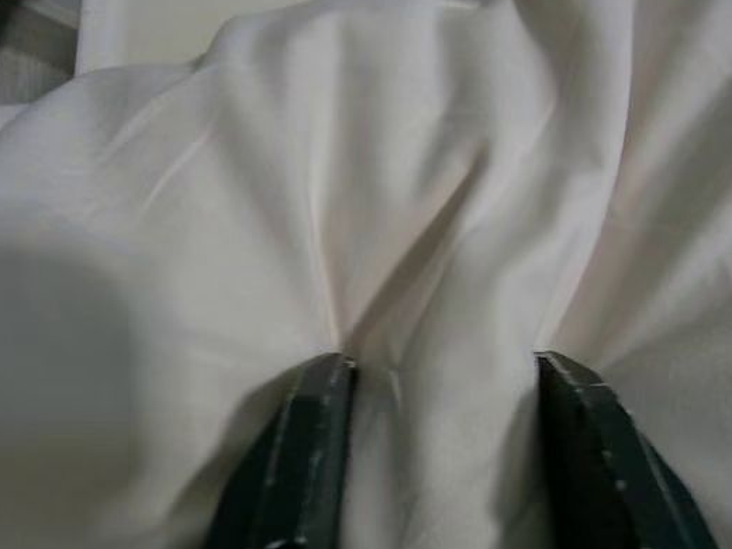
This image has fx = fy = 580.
The surface at (x=442, y=345) closer than 40 millimeters to the lens? -> no
Which of the surface at (x=242, y=58) and the surface at (x=190, y=358) is the camera farther from? -> the surface at (x=242, y=58)
Guess how far the surface at (x=244, y=190) is from the lens. -> 111 millimeters
